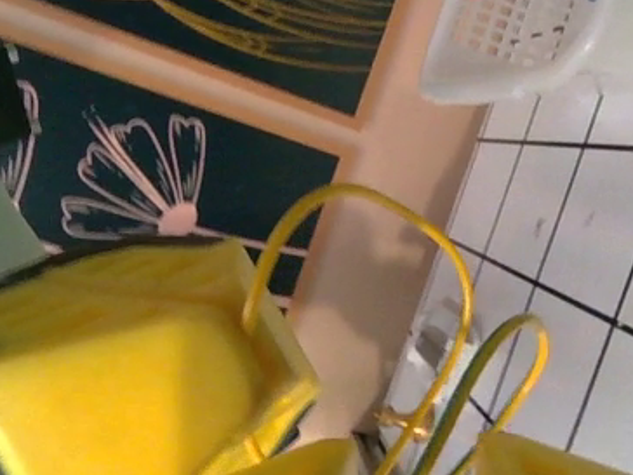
Distance of the point at x=91, y=80 from the lens? Roughly is fine.
68 cm
Measure how far the point at x=181, y=263 and the point at x=91, y=80 are from each other. Roughly is fine.
61 cm
The point at x=79, y=404 vs the point at x=167, y=86, which is nearer the lens?
The point at x=79, y=404
Check which of the point at x=404, y=395 and the point at x=181, y=263 is farther from the camera.
The point at x=404, y=395
